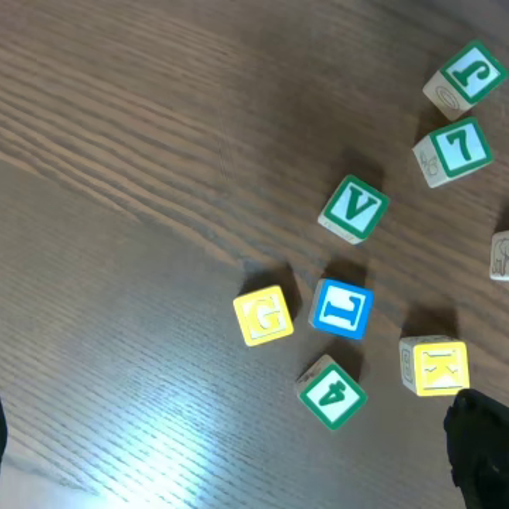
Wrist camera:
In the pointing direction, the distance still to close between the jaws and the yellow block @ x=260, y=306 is 0.164 meters.
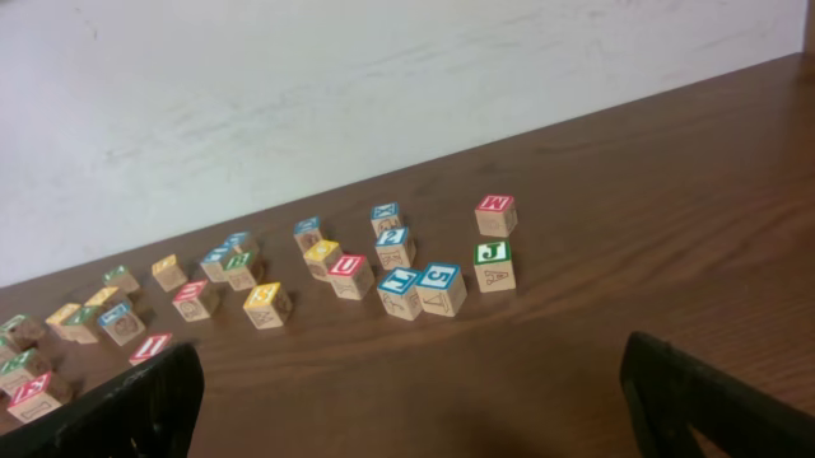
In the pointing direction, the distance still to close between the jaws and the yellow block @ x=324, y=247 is 0.309 meters.
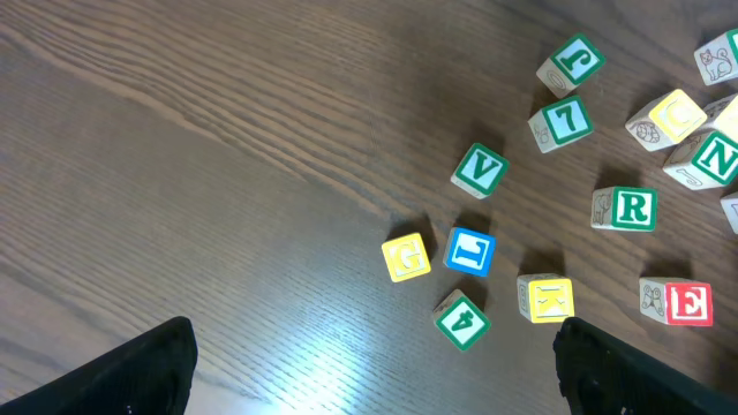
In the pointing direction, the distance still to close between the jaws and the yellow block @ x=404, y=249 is 0.164 meters.
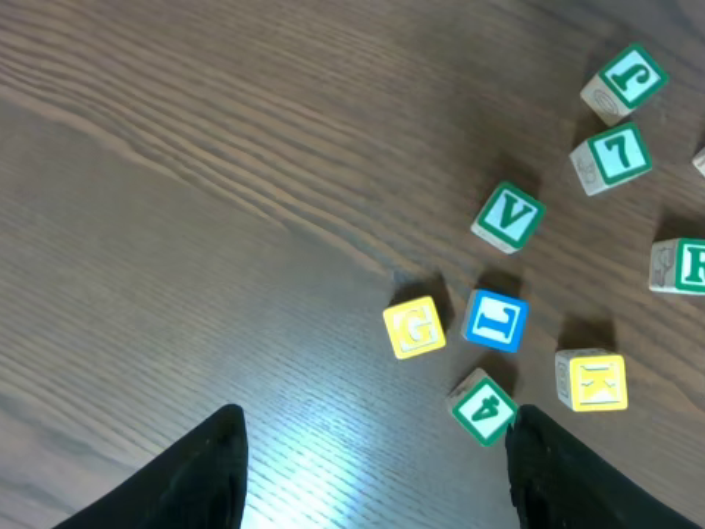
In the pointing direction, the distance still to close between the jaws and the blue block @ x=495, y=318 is 0.160 meters.
